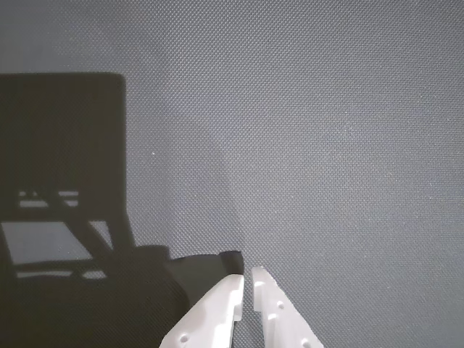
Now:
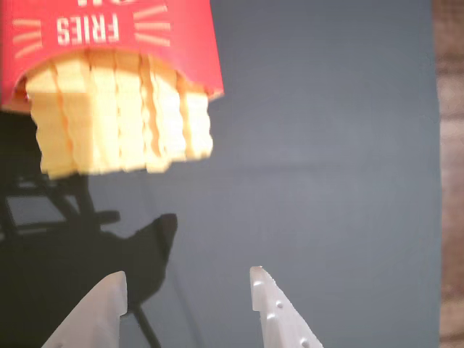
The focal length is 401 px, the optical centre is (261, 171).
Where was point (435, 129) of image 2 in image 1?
out of view
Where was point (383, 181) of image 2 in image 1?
out of view
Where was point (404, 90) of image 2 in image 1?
out of view
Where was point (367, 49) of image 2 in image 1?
out of view
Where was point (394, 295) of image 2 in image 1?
out of view
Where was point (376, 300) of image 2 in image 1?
out of view
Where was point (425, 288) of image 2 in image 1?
out of view
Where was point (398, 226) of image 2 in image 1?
out of view
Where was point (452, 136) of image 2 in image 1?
out of view
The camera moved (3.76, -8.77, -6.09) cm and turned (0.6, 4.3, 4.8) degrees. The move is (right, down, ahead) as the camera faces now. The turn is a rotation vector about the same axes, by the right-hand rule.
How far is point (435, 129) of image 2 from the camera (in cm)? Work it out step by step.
In image 1: out of view, so can't triangulate
Depth ≈ 20.4 cm
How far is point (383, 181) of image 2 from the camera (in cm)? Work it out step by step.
In image 1: out of view, so can't triangulate
Depth ≈ 20.1 cm
